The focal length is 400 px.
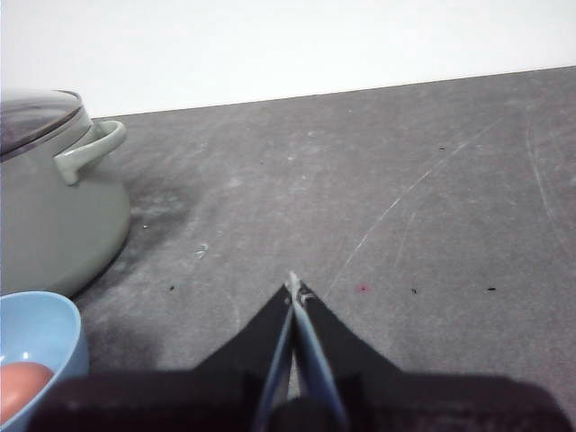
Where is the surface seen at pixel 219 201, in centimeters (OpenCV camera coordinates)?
(-8.6, -1.6, 46.0)

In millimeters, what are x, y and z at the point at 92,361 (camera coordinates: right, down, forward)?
(-143, 103, 287)

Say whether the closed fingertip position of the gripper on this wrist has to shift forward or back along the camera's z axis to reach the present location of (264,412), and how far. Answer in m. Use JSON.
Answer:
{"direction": "back", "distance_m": 0.056}

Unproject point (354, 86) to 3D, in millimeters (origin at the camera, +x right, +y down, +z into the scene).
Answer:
(107, -232, 736)

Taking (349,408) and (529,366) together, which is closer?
(349,408)

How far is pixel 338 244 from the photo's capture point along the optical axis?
0.358 m

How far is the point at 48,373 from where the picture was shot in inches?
9.59

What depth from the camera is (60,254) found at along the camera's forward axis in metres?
0.308

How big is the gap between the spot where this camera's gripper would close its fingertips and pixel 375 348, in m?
0.150

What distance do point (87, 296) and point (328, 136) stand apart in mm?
364

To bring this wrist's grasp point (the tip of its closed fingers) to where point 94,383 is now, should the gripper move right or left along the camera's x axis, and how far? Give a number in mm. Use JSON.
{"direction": "left", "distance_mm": 27}

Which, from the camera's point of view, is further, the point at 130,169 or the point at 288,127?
the point at 288,127

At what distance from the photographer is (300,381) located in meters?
0.121

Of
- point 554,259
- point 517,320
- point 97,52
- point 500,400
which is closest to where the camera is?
point 500,400

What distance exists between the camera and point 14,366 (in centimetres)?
24.3

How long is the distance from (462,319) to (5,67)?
3.055 feet

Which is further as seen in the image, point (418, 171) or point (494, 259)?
point (418, 171)

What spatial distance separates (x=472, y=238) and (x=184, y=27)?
24.36 inches

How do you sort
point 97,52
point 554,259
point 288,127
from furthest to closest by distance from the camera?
point 97,52 → point 288,127 → point 554,259

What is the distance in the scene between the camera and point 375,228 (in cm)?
37.1

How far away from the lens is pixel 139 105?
81.2 cm

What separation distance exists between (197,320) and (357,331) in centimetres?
12.0

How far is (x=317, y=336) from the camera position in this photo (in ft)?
0.306

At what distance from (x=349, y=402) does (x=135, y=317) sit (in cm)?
29.1

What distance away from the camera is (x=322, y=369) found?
83mm

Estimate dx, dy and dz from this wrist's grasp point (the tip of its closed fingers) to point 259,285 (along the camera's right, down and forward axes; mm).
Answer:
(-29, 32, 195)

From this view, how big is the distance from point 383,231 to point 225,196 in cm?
19.4
